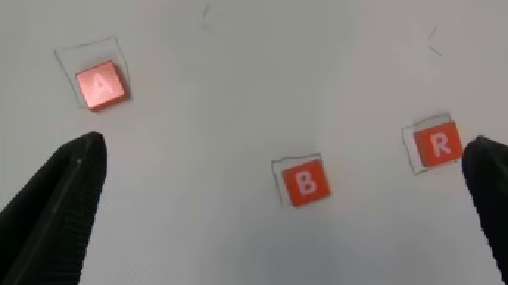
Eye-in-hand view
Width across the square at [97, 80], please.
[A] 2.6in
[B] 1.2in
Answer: [B] 1.2in
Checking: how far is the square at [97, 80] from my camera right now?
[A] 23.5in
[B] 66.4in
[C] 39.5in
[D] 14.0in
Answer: [D] 14.0in
